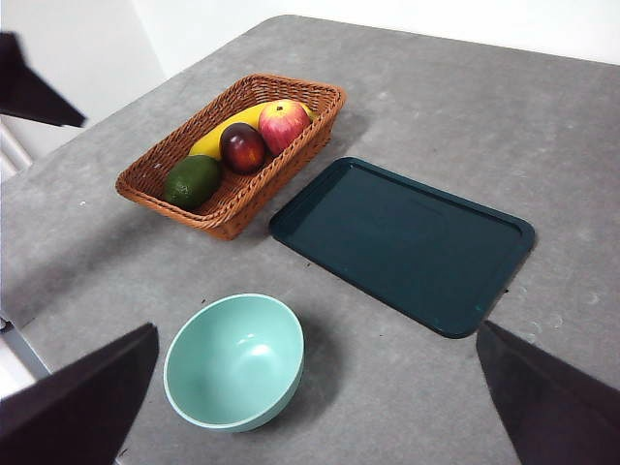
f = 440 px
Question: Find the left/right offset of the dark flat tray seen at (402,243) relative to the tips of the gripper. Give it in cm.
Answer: 9 centimeters right

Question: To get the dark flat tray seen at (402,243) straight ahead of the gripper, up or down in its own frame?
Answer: down

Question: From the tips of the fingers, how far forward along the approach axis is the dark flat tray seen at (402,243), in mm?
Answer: 337 millimeters

